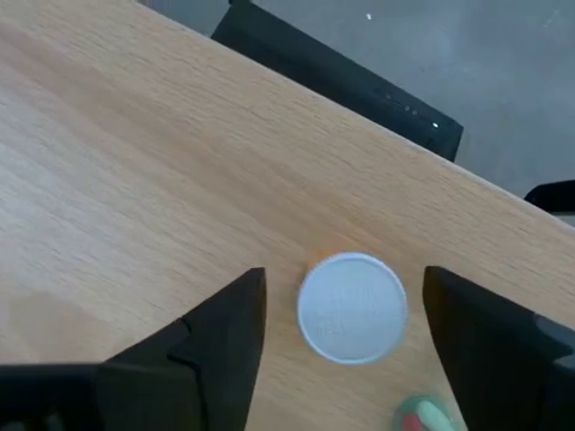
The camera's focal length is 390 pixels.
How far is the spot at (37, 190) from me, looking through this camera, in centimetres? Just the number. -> 15.2
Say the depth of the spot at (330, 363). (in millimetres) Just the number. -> 149
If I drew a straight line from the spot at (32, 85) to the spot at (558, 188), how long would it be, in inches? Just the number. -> 15.2
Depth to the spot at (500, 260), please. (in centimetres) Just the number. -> 14.7
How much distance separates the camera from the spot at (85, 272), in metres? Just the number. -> 0.152
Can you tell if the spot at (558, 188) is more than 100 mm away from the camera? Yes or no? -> yes
